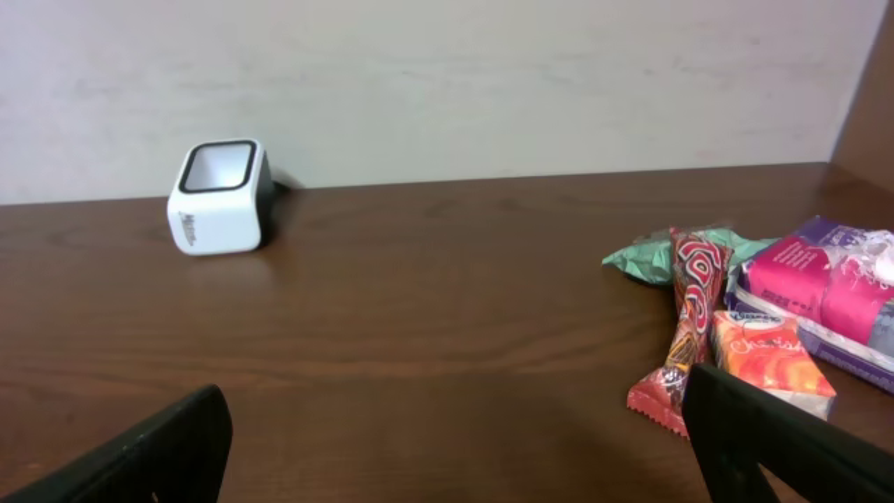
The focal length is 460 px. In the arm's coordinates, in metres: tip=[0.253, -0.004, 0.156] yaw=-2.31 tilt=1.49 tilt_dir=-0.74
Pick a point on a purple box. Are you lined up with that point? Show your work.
Purple box: pixel (826, 284)
Spot straight below the gripper: below the picture
Gap right in the picture ≈ 0.262 m
Gap up in the picture ≈ 0.195 m
Picture right, in the arm's axes = (cos(yaw), sin(yaw)) = (cos(-2.31), sin(-2.31)) = (-0.674, -0.739)
Picture up, in the arm's axes = (-sin(yaw), cos(yaw)) = (0.739, -0.674)
Move = gap right * picture right + gap up * picture up = 0.262 * (-0.674, -0.739) + 0.195 * (0.739, -0.674) = (-0.032, -0.325) m
Target = tip + move = (0.253, -0.004) + (-0.032, -0.325) = (0.221, -0.329) m
Length of the move = sqrt((-0.032)^2 + (-0.325)^2) = 0.327 m
Lined up (within 0.02 m)? 0.327 >= 0.02, so no
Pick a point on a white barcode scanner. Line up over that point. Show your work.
White barcode scanner: pixel (221, 199)
Spot straight below the gripper: below the picture
Gap right in the picture ≈ -0.217 m
Gap up in the picture ≈ 0.334 m
Picture right, in the arm's axes = (cos(yaw), sin(yaw)) = (cos(-2.31), sin(-2.31)) = (-0.674, -0.739)
Picture up, in the arm's axes = (-sin(yaw), cos(yaw)) = (0.739, -0.674)
Move = gap right * picture right + gap up * picture up = -0.217 * (-0.674, -0.739) + 0.334 * (0.739, -0.674) = (0.393, -0.065) m
Target = tip + move = (0.253, -0.004) + (0.393, -0.065) = (0.646, -0.069) m
Length of the move = sqrt(0.393^2 + (-0.065)^2) = 0.398 m
Lined up before the move (within 0.02 m)? 0.398 >= 0.02, so no
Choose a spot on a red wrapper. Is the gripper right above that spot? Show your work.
Red wrapper: pixel (682, 336)
Spot straight below the gripper: below the picture
Gap right in the picture ≈ 0.155 m
Gap up in the picture ≈ 0.170 m
Picture right, in the arm's axes = (cos(yaw), sin(yaw)) = (cos(-2.31), sin(-2.31)) = (-0.674, -0.739)
Picture up, in the arm's axes = (-sin(yaw), cos(yaw)) = (0.739, -0.674)
Move = gap right * picture right + gap up * picture up = 0.155 * (-0.674, -0.739) + 0.170 * (0.739, -0.674) = (0.021, -0.229) m
Target = tip + move = (0.253, -0.004) + (0.021, -0.229) = (0.274, -0.233) m
Length of the move = sqrt(0.021^2 + (-0.229)^2) = 0.230 m
Lined up (within 0.02 m)? 0.230 >= 0.02, so no
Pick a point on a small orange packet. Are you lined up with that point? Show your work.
Small orange packet: pixel (763, 354)
Spot straight below the gripper: below the picture
Gap right in the picture ≈ 0.200 m
Gap up in the picture ≈ 0.154 m
Picture right, in the arm's axes = (cos(yaw), sin(yaw)) = (cos(-2.31), sin(-2.31)) = (-0.674, -0.739)
Picture up, in the arm's axes = (-sin(yaw), cos(yaw)) = (0.739, -0.674)
Move = gap right * picture right + gap up * picture up = 0.200 * (-0.674, -0.739) + 0.154 * (0.739, -0.674) = (-0.021, -0.252) m
Target = tip + move = (0.253, -0.004) + (-0.021, -0.252) = (0.232, -0.256) m
Length of the move = sqrt((-0.021)^2 + (-0.252)^2) = 0.253 m
Lined up (within 0.02 m)? 0.253 >= 0.02, so no
